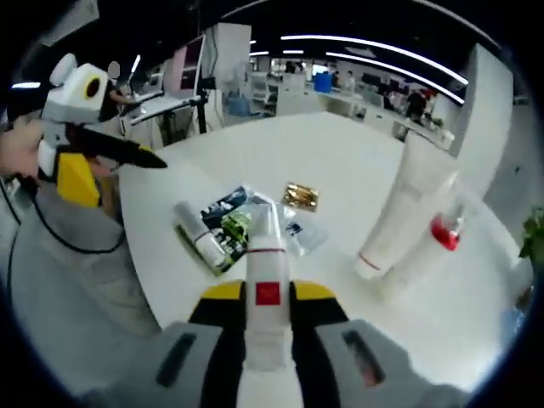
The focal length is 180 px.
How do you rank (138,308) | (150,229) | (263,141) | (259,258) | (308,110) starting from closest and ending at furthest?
(259,258)
(138,308)
(150,229)
(263,141)
(308,110)

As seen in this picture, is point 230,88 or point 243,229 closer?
point 243,229

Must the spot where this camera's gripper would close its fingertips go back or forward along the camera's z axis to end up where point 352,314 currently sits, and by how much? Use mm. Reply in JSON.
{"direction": "forward", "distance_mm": 42}

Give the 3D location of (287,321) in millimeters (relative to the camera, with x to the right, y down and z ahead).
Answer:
(10, 68, 85)

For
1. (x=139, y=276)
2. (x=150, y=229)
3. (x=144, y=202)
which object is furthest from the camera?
(x=144, y=202)

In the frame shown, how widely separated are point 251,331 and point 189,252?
0.179m

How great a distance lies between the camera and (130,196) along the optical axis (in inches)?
12.11

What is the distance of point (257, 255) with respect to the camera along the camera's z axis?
112 mm

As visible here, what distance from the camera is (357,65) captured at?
3.439 metres

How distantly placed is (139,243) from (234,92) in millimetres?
4315

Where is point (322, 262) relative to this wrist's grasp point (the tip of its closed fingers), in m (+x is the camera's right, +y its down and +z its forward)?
(0.061, 0.027, 0.101)

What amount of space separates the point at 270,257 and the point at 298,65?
5487 millimetres

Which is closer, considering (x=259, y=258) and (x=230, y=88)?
(x=259, y=258)

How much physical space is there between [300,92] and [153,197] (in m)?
2.811

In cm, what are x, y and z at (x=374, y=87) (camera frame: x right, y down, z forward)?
(281.7, -310.6, 342.9)

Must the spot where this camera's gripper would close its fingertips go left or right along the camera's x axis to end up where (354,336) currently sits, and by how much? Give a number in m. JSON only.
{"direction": "right", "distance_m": 0.021}

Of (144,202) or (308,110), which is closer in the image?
(144,202)

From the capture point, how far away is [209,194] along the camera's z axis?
327mm

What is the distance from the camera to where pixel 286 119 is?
0.771 m

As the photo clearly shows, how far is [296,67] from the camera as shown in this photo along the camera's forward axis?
3.914 meters

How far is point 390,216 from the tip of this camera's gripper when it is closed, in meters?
0.120

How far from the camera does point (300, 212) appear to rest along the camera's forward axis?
30.2 cm

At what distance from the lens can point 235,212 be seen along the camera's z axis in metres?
0.288

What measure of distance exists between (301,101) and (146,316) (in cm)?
299.2

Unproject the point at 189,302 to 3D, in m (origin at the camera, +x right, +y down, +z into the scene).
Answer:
(-0.097, 0.119, 0.174)

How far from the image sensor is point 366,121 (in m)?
1.887
